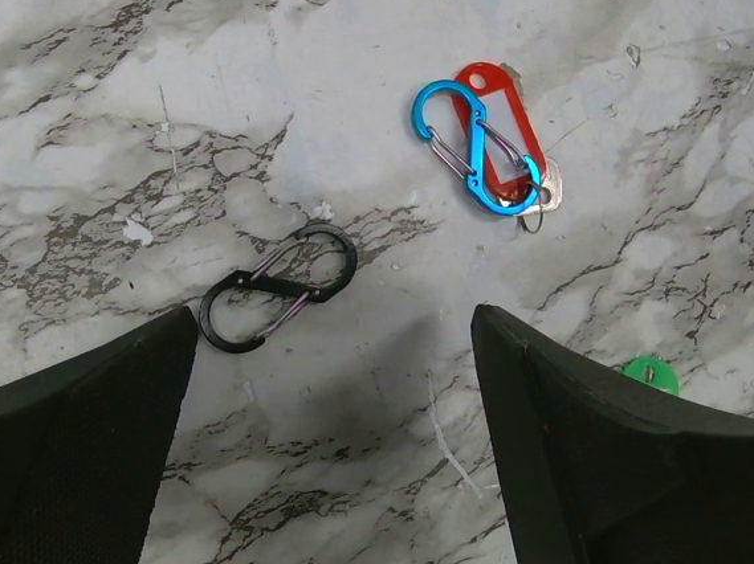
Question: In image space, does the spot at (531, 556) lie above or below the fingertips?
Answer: below

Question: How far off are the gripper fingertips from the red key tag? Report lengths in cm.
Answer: 9.6 centimetres

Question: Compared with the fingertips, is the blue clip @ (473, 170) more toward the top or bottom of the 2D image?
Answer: top

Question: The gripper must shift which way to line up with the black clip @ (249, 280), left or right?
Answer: left

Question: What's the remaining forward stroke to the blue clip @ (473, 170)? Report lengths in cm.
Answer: 4.5 centimetres

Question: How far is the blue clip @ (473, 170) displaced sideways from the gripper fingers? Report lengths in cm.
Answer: right: 4.4 centimetres

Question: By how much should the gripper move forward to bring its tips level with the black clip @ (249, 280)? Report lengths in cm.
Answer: 1.2 centimetres

